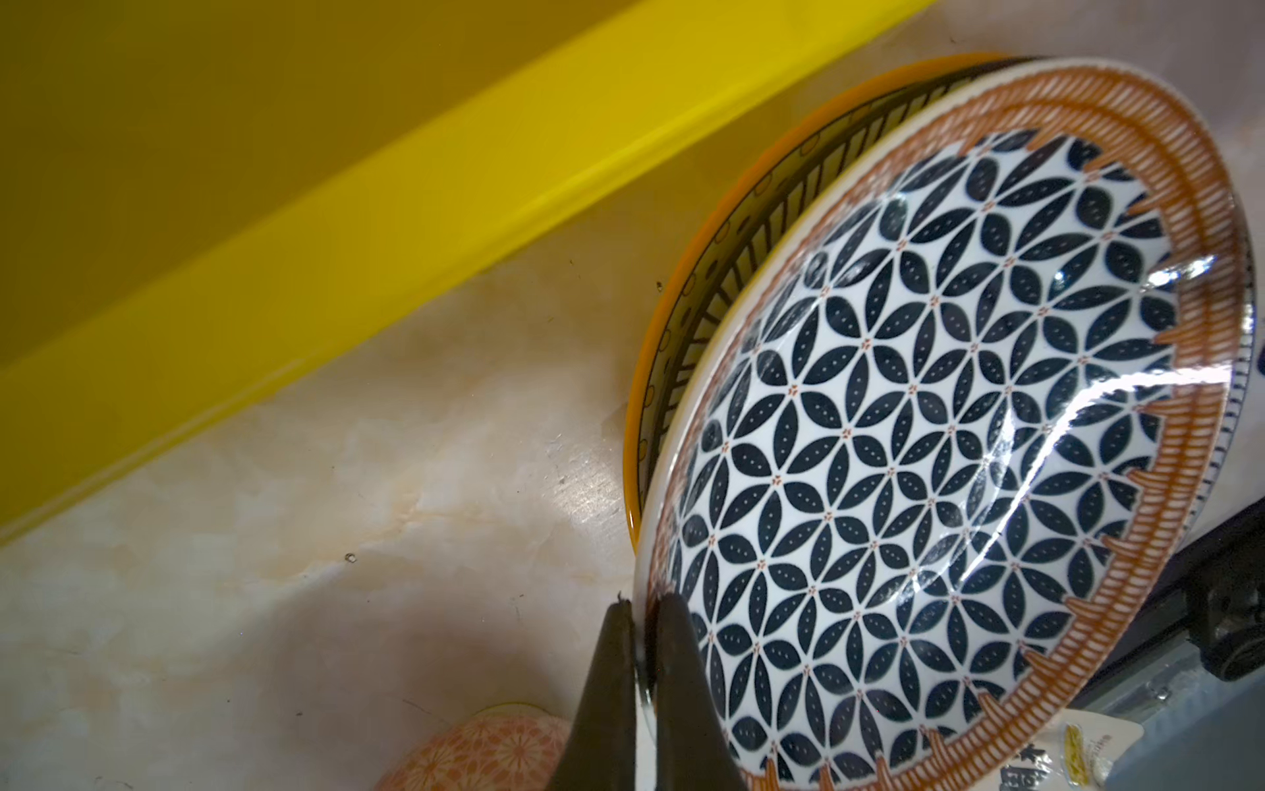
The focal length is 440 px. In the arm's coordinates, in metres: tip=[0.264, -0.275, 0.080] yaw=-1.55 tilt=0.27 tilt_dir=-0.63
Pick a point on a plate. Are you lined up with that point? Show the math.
Plate: at (946, 438)
Spot straight below the gripper: (600, 475)
Gap right in the picture: about 0.120 m
Gap up in the picture: about 0.015 m
Picture right, in the arm's axes = (cos(yaw), sin(yaw)) = (cos(-1.55), sin(-1.55)) = (0.021, -1.000)
Picture up, in the arm's axes = (-sin(yaw), cos(yaw)) = (1.000, 0.021)
Move = gap right * picture right + gap up * picture up = 0.120 * (0.021, -1.000) + 0.015 * (1.000, 0.021) = (0.018, -0.120) m
Target = tip + move = (0.264, -0.275) + (0.018, -0.120) = (0.282, -0.395) m
Length of the move = sqrt(0.018^2 + (-0.120)^2) = 0.121 m
Lined up (within 0.02 m)? 0.121 >= 0.02, so no
